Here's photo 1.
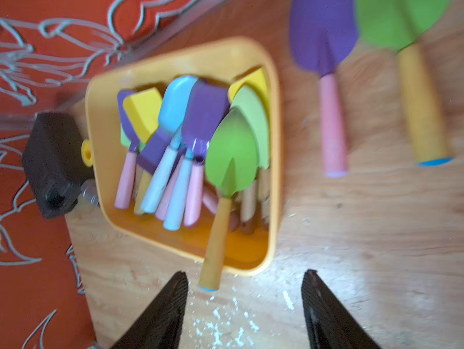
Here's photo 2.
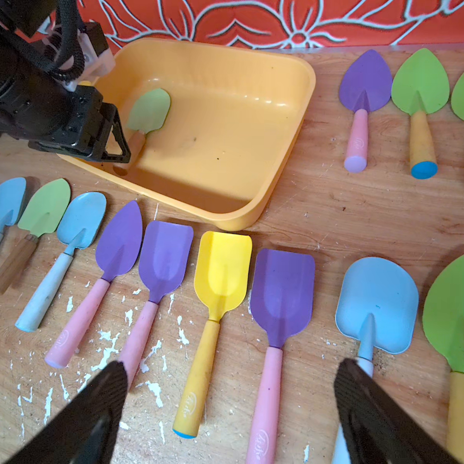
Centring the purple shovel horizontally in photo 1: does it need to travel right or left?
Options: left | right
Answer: left
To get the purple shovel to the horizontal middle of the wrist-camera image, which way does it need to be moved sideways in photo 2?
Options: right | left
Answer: right
